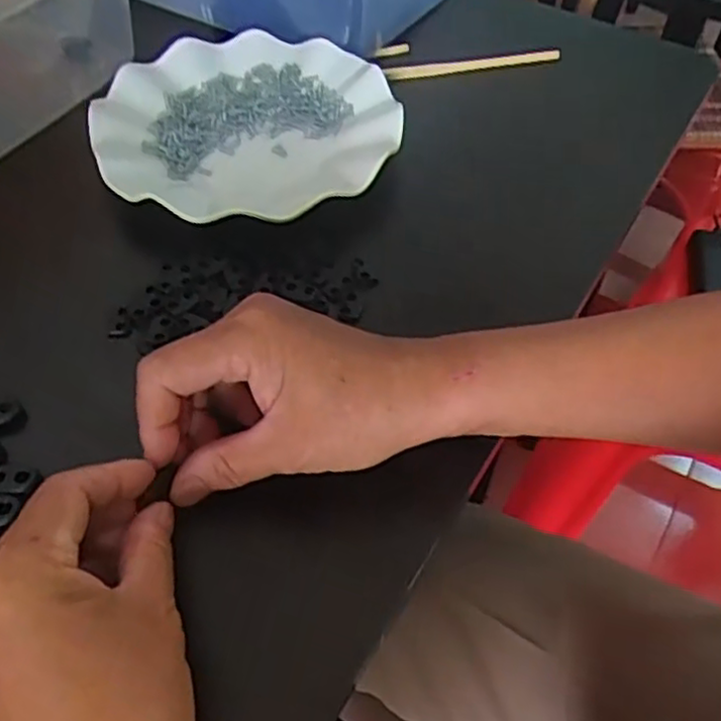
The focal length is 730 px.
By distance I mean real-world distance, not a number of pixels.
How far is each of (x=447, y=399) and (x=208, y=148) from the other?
0.844 feet

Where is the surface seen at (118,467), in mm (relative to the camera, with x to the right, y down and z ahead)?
(-90, 40, 273)

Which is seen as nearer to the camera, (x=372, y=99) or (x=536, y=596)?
(x=536, y=596)

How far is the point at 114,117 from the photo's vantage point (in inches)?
17.89

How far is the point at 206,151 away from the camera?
455 mm

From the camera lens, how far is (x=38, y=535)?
0.228 m

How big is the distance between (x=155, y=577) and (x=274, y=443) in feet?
0.213

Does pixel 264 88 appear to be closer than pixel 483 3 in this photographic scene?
Yes

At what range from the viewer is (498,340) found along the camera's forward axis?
312 mm

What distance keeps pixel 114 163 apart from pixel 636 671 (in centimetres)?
40.2

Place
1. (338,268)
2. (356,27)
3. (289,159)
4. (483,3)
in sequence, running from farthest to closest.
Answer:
(483,3) > (356,27) > (289,159) > (338,268)

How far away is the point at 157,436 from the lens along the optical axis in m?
0.285

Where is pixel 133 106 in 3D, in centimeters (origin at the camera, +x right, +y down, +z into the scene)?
(-14.5, -16.3, 46.9)

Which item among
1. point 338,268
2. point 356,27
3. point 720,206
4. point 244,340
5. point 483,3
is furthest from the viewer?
point 720,206

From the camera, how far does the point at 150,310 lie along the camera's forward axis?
0.374m

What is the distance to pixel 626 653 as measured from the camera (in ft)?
1.294

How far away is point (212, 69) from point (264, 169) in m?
0.099

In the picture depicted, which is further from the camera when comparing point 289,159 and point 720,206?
point 720,206

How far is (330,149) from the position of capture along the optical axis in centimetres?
45.8

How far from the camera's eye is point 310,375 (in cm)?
28.0

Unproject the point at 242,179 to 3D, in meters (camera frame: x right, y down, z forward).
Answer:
(-0.072, -0.111, 0.447)

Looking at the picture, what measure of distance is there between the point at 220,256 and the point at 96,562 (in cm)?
17.7

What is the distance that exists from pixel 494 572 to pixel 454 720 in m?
0.084
